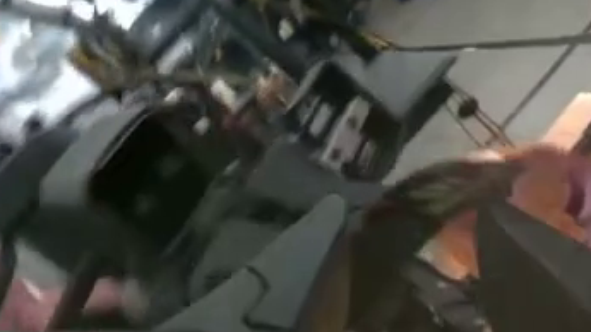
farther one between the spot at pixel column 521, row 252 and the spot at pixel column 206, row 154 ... The spot at pixel column 206, row 154
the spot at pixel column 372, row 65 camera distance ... 1.30 m
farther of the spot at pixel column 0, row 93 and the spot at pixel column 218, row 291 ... The spot at pixel column 0, row 93
